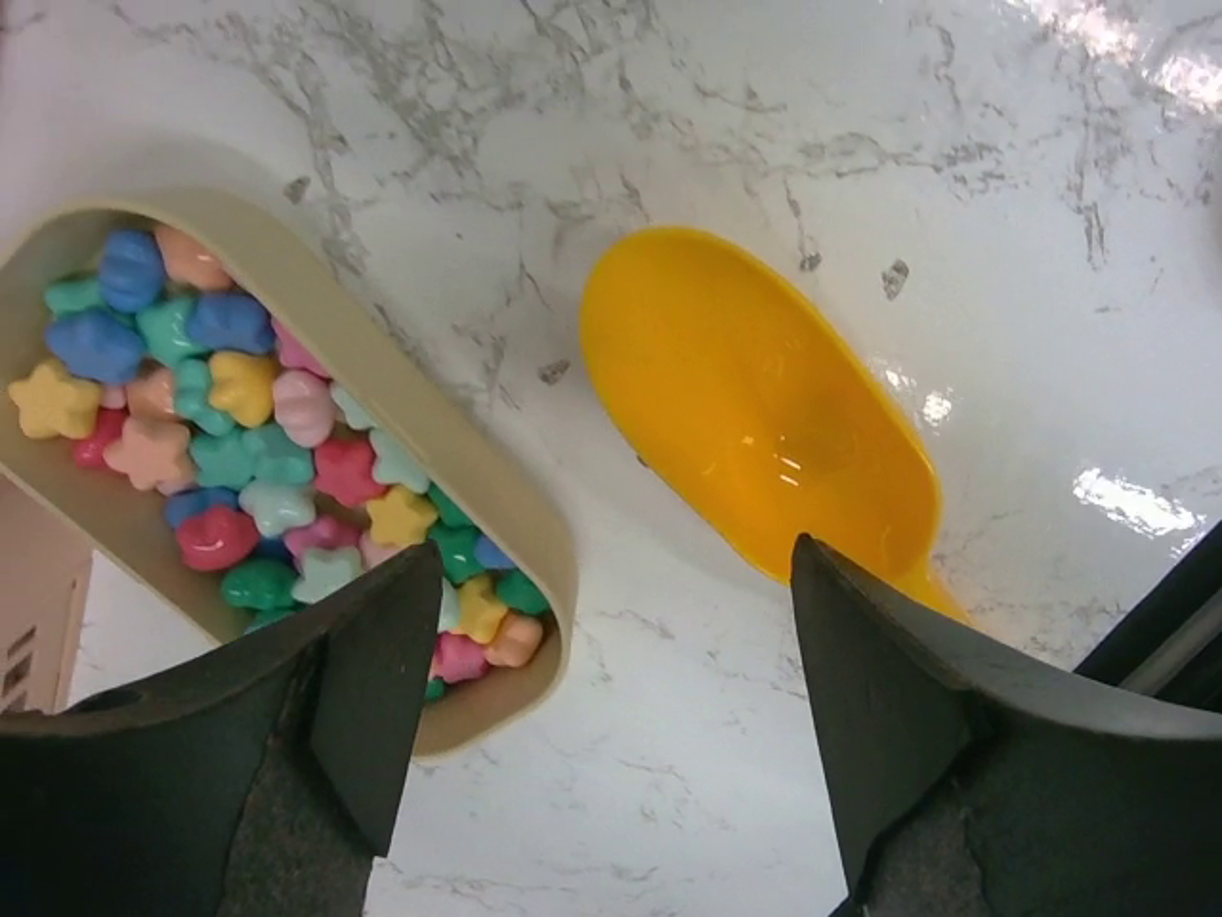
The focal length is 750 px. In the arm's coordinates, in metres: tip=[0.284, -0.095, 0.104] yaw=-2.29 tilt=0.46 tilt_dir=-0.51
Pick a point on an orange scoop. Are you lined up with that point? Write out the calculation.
Orange scoop: at (722, 377)
Going straight down, the gripper lands at: (635, 454)
Gap right in the picture ≈ 0.022 m
Gap up in the picture ≈ 0.013 m
Picture right, in the arm's axes = (cos(yaw), sin(yaw)) = (cos(-2.29), sin(-2.29)) = (-0.659, -0.752)
Picture up, in the arm's axes = (-sin(yaw), cos(yaw)) = (0.752, -0.659)
Move = gap right * picture right + gap up * picture up = 0.022 * (-0.659, -0.752) + 0.013 * (0.752, -0.659) = (-0.005, -0.025) m
Goal = tip + move = (0.284, -0.095) + (-0.005, -0.025) = (0.279, -0.120) m
Length of the move = sqrt((-0.005)^2 + (-0.025)^2) = 0.025 m
Lined up (within 0.02 m)? 0.025 >= 0.02, so no
